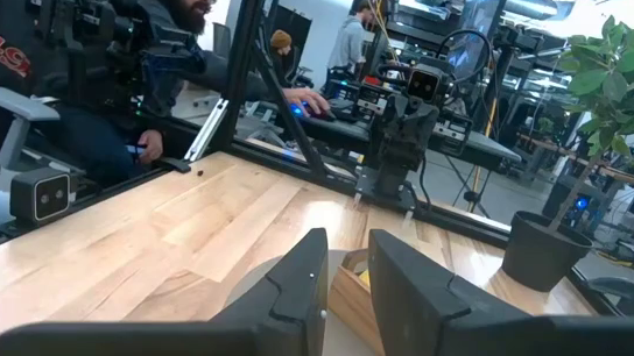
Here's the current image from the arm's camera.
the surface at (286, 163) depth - 79.2 cm
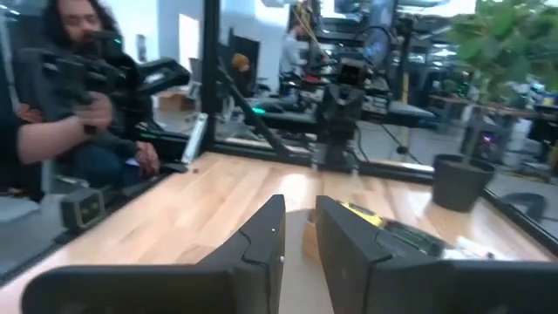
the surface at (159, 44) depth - 442.1 cm
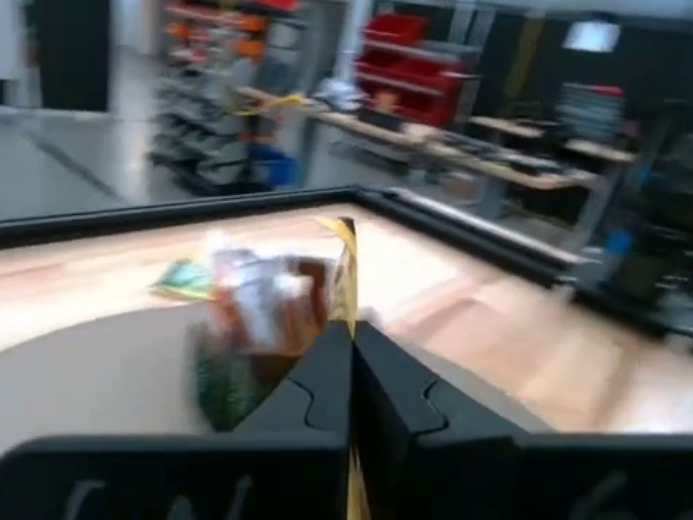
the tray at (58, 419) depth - 21.3 cm
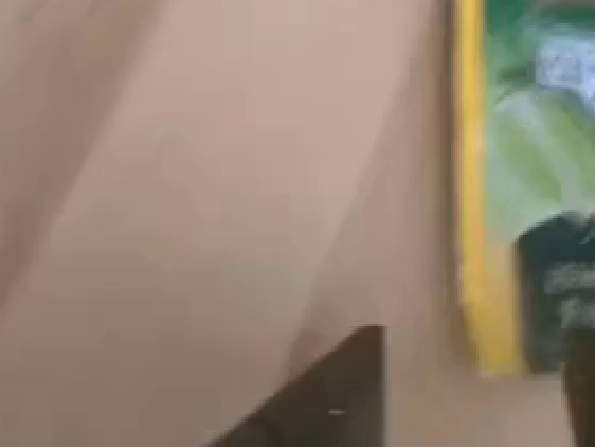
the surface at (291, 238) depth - 12.0 cm
